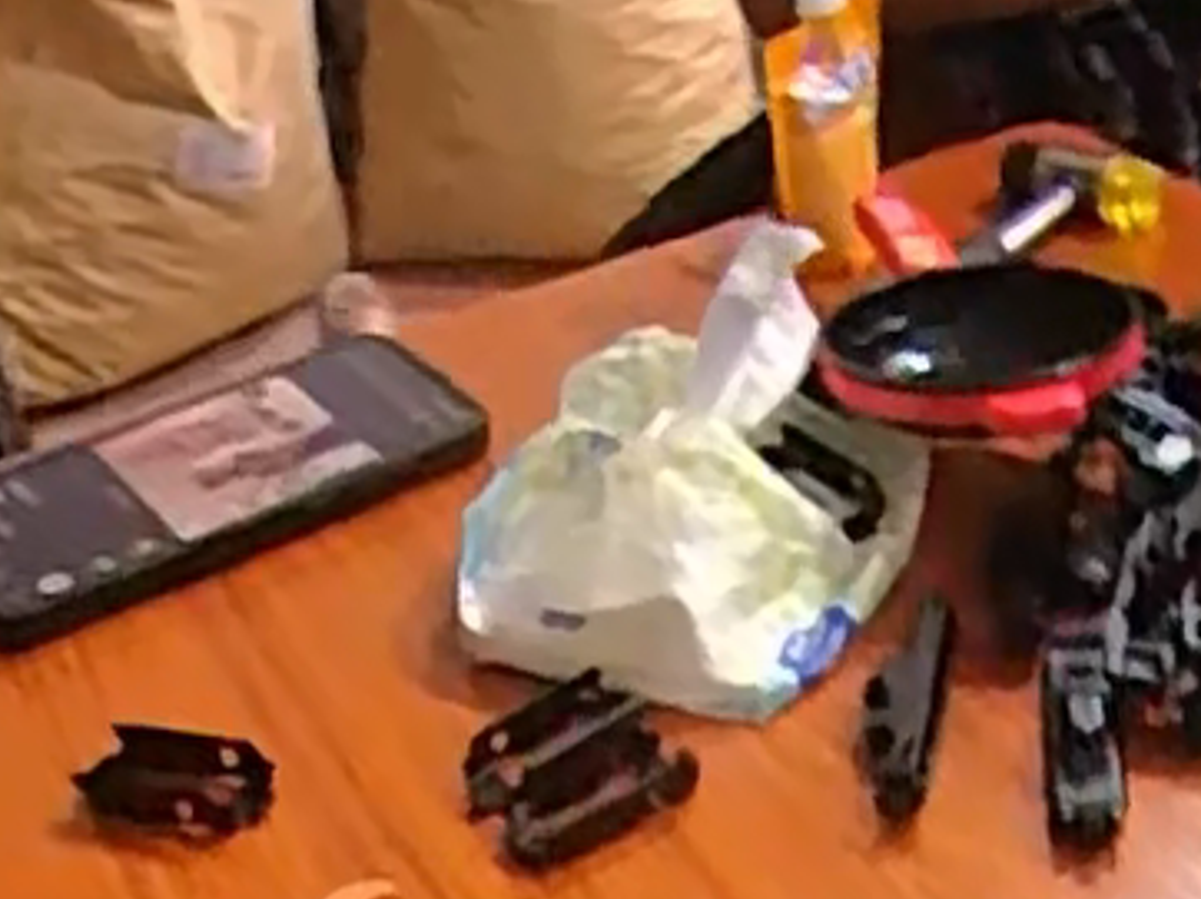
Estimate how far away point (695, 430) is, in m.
0.545
